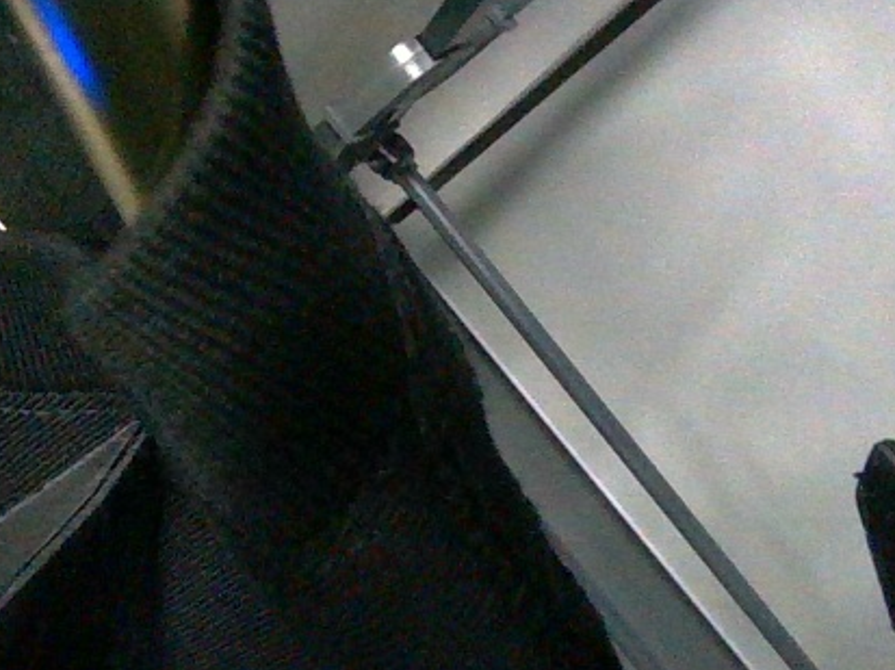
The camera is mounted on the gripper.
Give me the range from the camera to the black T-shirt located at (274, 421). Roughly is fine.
Looks like 7 cm.
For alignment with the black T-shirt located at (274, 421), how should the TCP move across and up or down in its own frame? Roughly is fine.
Needs 2 cm to the left and 3 cm up to point at the black T-shirt located at (274, 421).
